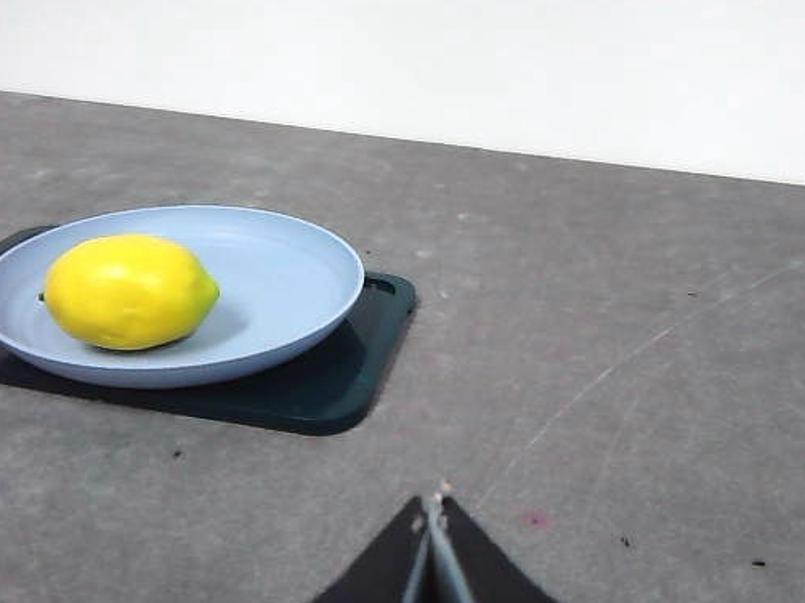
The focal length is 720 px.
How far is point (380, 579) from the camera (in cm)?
9.6
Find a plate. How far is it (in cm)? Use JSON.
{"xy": [287, 276], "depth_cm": 44.9}
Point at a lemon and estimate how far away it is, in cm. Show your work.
Position in the image: (121, 292)
Endpoints: (131, 234), (131, 348)
Size in pixels = 348 - 234 = 114 px
Physical size ≈ 5.7 cm
Depth = focal length · physical size / size in pixels = 720 · 5.7 / 114 = 36.0 cm
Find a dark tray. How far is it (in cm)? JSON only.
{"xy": [319, 393], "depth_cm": 36.3}
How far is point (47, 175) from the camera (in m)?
0.602
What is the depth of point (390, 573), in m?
0.098
